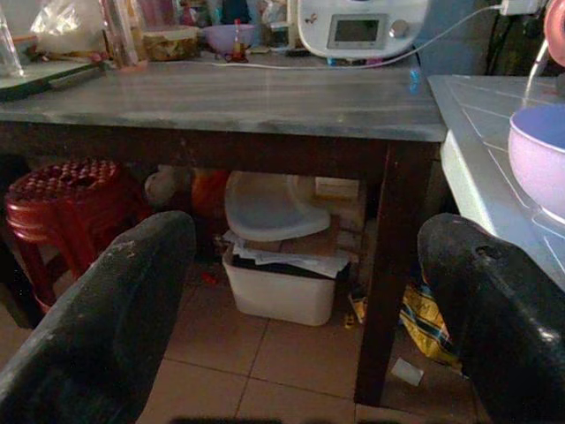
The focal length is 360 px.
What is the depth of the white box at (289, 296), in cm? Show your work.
True size ≈ 29.4 cm
Opposite edges: (228, 277), (331, 310)
Size in pixels = √((331 − 228)² + (310 − 277)²) = 108 px
Distance from the camera = focal length × true size / size in pixels = 360 × 29.4 / 108 = 98.0 cm
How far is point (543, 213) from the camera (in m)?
0.269
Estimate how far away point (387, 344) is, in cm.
71.1
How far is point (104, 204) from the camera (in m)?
0.848
